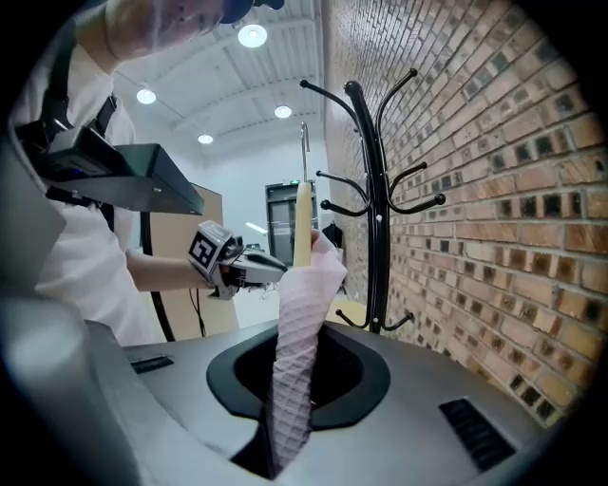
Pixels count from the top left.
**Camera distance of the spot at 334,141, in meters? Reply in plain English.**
The depth is 2.28m.

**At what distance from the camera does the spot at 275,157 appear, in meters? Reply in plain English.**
Depth: 3.54m.

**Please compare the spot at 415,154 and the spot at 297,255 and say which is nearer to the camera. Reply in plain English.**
The nearer one is the spot at 297,255.

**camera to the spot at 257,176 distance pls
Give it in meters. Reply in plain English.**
Maybe 3.67m.

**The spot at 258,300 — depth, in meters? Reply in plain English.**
Estimated at 2.62m.

